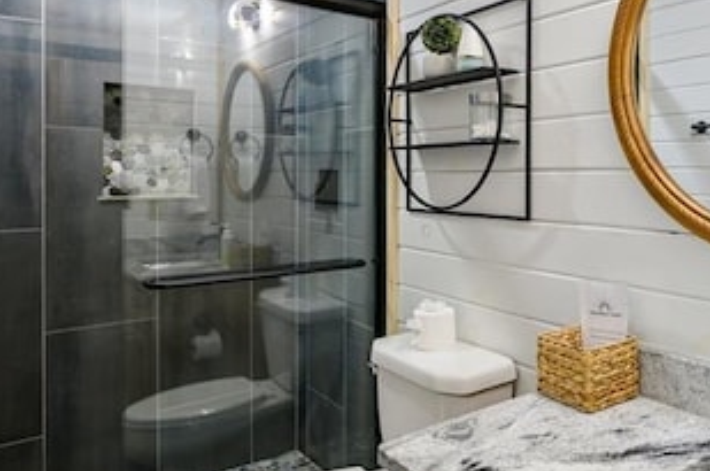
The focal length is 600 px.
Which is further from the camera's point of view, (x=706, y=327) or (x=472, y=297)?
(x=472, y=297)

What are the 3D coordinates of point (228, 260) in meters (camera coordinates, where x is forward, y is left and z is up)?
(2.32, 0.41, -0.08)

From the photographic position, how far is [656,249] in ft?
3.59

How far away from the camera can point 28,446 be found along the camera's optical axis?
8.04ft

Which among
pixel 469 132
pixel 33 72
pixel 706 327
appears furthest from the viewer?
pixel 33 72

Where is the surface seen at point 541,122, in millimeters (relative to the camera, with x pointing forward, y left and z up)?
(1362, -448, 271)

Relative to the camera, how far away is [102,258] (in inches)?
96.5

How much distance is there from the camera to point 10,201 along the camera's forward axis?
236 centimetres

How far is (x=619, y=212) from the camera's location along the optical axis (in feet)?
3.83

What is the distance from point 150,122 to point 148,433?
1.10 m

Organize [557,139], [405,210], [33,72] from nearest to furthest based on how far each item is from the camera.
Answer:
1. [557,139]
2. [405,210]
3. [33,72]

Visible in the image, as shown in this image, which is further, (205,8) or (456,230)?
(205,8)

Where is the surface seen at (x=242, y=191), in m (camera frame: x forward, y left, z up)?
(2.35, 0.37, 0.17)

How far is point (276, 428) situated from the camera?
2.58m

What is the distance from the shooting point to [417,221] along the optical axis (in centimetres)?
190

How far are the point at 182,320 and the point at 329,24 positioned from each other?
1228 mm

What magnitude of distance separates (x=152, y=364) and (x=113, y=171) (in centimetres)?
72

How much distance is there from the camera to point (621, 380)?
1117 mm

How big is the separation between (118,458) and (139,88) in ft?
4.34

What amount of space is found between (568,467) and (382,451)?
0.31 m

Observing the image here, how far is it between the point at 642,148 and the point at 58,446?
225 cm

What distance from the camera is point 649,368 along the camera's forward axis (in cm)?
111

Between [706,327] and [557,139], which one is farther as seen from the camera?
[557,139]
